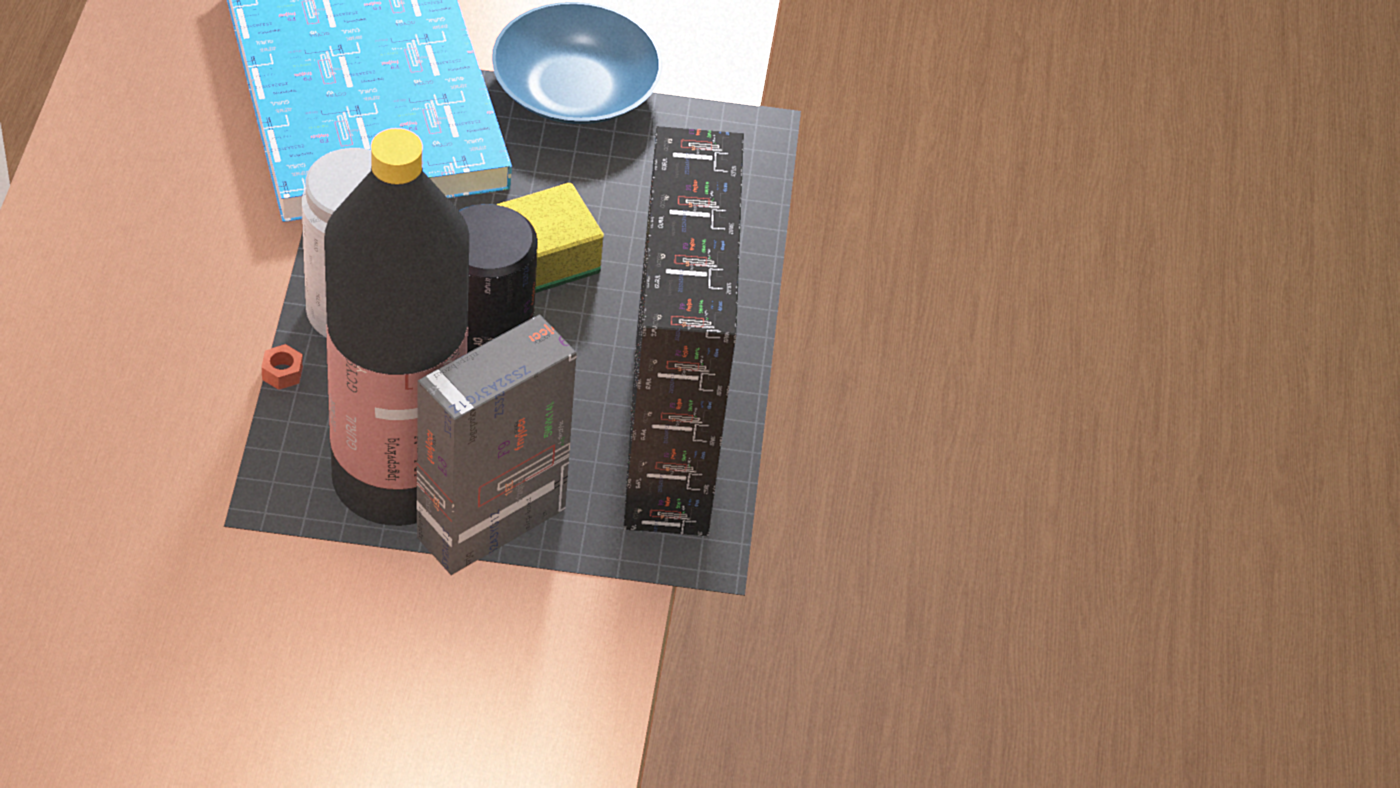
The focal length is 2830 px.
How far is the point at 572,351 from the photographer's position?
1.76m

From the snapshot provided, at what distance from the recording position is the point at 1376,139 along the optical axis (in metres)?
3.19

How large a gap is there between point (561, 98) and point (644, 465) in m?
0.41

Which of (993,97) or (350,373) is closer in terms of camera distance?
(350,373)

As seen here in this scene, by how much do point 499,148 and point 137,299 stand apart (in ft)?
0.93

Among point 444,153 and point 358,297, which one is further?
point 444,153

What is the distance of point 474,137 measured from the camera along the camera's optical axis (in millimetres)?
2066

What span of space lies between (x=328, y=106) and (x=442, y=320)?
1.318 feet

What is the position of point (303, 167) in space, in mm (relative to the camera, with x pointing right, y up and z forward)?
(-285, 163, 2033)

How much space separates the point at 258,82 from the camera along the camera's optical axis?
2.08m

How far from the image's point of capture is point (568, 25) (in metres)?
2.16

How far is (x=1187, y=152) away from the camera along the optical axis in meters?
3.15

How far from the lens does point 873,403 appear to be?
113.45 inches

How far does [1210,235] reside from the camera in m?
3.07

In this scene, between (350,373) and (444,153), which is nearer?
(350,373)

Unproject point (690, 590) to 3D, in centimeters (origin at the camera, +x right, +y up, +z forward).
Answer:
(-0.9, -18.8, 271.4)

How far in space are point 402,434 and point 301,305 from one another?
0.745 feet
